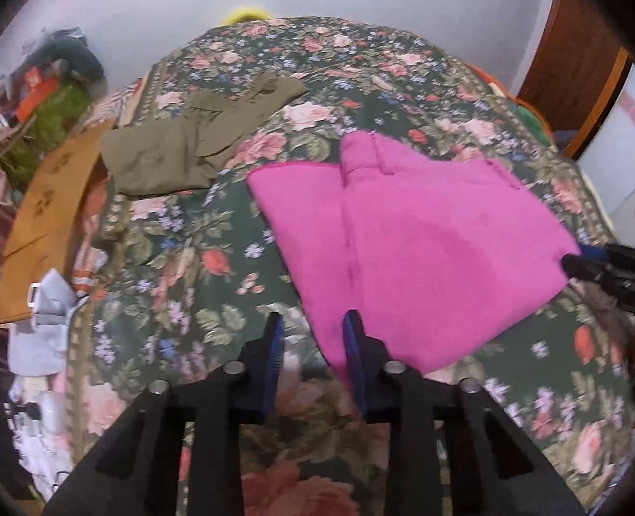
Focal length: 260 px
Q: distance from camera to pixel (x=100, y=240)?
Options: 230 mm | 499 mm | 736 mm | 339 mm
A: 230 mm
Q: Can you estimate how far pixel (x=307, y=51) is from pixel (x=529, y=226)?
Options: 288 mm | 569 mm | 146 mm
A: 569 mm
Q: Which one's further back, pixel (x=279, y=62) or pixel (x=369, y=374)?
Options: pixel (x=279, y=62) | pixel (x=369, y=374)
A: pixel (x=279, y=62)
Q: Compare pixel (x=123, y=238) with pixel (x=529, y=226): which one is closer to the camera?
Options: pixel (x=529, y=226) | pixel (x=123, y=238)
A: pixel (x=529, y=226)
